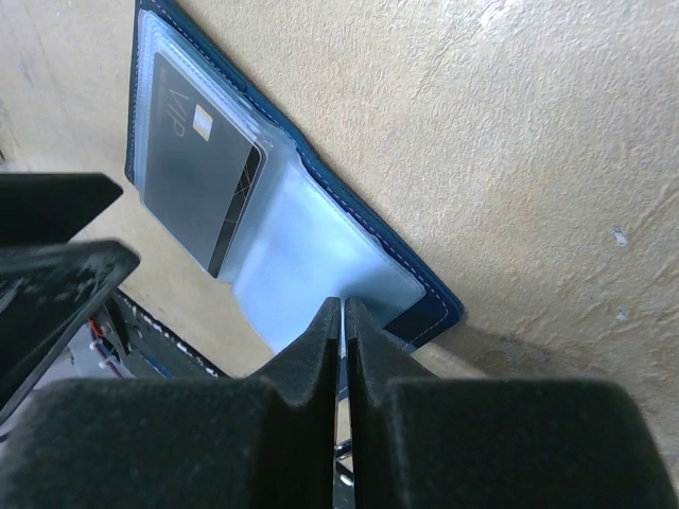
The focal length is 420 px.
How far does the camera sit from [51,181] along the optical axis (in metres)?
0.17

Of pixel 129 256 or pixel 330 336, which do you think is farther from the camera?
pixel 129 256

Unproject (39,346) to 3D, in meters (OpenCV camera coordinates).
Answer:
(-0.106, 0.030, 0.142)

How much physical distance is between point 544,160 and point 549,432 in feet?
0.25

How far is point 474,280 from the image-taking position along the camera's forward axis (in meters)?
0.12

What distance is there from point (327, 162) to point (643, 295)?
0.306 feet

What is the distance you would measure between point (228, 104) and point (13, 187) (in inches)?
4.08

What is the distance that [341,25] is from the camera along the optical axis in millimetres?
110

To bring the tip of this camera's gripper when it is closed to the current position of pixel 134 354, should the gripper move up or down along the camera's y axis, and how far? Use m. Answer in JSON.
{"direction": "down", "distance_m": 0.081}

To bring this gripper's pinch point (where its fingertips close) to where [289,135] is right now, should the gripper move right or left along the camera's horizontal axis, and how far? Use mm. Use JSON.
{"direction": "left", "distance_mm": 18}

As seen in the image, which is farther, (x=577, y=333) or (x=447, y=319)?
(x=447, y=319)

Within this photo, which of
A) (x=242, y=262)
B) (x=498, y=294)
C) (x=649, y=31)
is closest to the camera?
(x=649, y=31)

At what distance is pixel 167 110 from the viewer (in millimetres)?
155

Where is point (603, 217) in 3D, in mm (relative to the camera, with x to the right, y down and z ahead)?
(55, -9, 89)

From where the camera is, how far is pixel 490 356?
127 millimetres

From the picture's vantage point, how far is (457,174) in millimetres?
107

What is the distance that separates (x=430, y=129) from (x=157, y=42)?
0.10 metres

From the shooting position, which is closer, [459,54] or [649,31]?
[649,31]

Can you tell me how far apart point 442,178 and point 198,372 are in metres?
0.27

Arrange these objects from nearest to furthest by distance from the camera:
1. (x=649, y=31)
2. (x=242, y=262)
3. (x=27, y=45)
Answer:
(x=649, y=31)
(x=242, y=262)
(x=27, y=45)

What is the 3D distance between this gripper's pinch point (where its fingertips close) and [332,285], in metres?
0.008

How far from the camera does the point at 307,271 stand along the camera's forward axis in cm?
15.7

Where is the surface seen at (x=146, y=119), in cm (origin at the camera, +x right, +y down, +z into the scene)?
(-8.1, -5.7, 16.7)

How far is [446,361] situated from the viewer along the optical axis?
14.0 centimetres

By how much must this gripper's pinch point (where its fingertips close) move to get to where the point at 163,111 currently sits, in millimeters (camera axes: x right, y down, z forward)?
(-68, -72, 8)

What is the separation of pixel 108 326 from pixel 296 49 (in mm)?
387

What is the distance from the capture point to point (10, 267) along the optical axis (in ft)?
0.42
